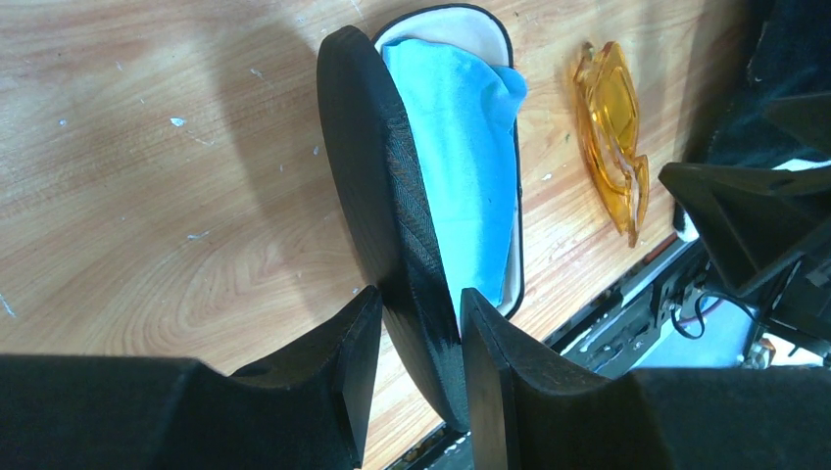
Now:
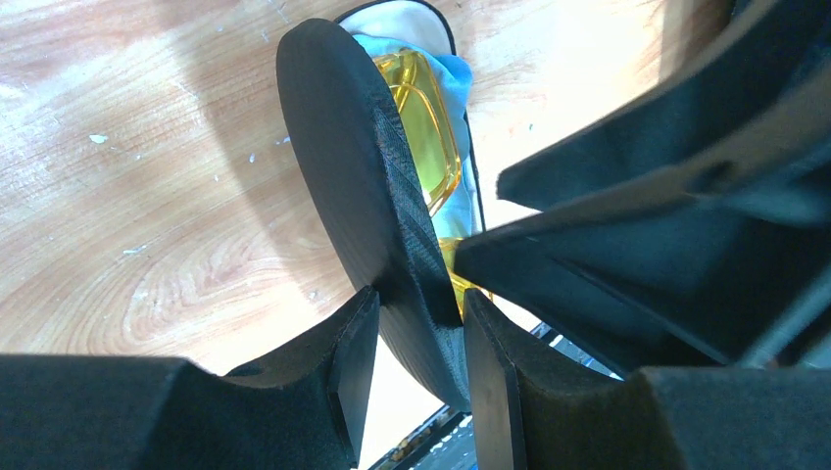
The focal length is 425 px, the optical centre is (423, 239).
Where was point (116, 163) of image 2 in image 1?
[191, 146]
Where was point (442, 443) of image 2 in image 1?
[456, 444]
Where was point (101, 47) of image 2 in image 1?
[192, 31]
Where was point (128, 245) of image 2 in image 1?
[193, 230]
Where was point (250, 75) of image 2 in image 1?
hidden
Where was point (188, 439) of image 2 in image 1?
on the gripper
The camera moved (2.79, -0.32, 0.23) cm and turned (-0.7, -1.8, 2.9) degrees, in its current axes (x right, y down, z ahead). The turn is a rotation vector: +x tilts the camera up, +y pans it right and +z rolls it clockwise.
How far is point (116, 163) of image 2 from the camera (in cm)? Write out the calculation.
In image 1: (191, 146)
Lens distortion: small
With the camera's turn undone = (191, 146) rotated by (0.7, 1.8, -2.9) degrees = (203, 154)
Parallax in x = 203 - 116 = 87 px
Pixels from centre = 203 - 423 = -220 px
Depth = (focal length * move right - pixels from centre * move ahead) / parallax = (425 * 2.79 - (-220) * 0.23) / 87 = (1185.75 - (-50.6)) / 87 = 1236.35 / 87 = 14.2 cm
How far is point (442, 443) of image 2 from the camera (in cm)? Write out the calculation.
In image 1: (456, 444)
Lens distortion: small
With the camera's turn undone = (456, 444) rotated by (0.7, 1.8, -2.9) degrees = (479, 436)
Parallax in x = 479 - 442 = 37 px
Pixels from centre = 479 - 423 = 56 px
Depth = (focal length * move right - pixels from centre * move ahead) / parallax = (425 * 2.79 - 56 * 0.23) / 37 = (1185.75 - 12.88) / 37 = 1172.87 / 37 = 31.7 cm
